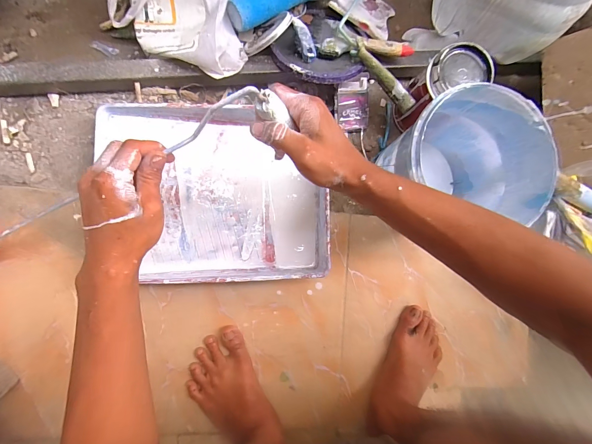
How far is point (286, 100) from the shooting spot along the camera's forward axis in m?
0.30

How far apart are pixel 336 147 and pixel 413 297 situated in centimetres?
40.3

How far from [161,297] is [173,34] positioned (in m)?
0.43

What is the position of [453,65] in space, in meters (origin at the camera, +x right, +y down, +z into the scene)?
(0.252, -0.251, 0.474)

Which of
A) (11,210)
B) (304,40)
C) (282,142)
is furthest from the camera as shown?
(11,210)

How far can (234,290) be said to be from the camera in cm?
53.2

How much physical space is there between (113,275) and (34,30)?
1.658 ft

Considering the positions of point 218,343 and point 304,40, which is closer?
point 304,40

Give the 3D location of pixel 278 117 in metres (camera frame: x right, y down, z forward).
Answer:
(-0.017, -0.104, 0.293)

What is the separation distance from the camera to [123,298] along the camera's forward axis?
0.29m

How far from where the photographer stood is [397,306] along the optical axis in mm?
572

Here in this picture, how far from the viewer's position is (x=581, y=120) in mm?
542

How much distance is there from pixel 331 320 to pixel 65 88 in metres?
0.60

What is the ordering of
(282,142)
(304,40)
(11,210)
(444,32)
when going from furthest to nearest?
(444,32), (11,210), (304,40), (282,142)

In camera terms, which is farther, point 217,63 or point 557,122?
point 557,122

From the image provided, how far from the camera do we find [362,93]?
55.8 centimetres

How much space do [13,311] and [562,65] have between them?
104.1cm

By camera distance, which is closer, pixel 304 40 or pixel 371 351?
pixel 304 40

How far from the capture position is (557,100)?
0.56 meters

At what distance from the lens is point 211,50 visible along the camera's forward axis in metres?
0.45

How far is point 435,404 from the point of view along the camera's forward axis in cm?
58.1

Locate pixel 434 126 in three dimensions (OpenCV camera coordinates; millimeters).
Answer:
(251, -173, 535)

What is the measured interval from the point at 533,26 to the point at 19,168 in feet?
2.82
